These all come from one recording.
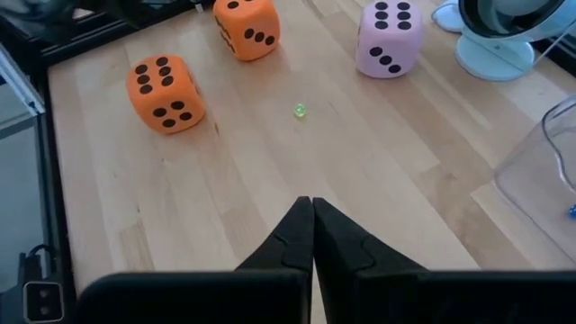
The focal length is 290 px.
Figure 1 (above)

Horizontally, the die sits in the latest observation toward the left.
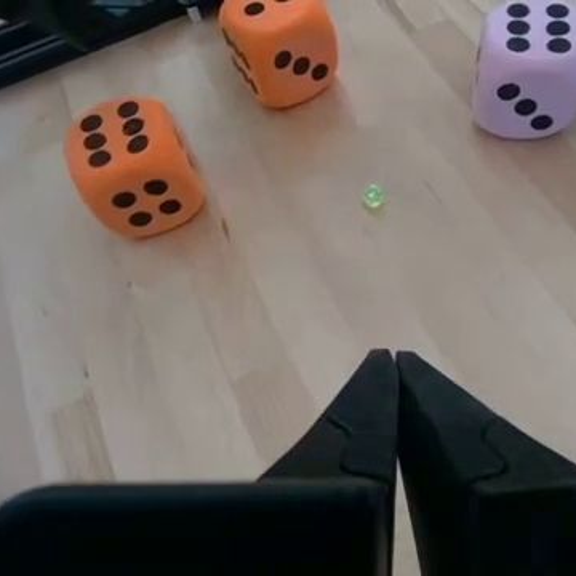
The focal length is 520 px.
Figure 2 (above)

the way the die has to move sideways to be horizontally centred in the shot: right.
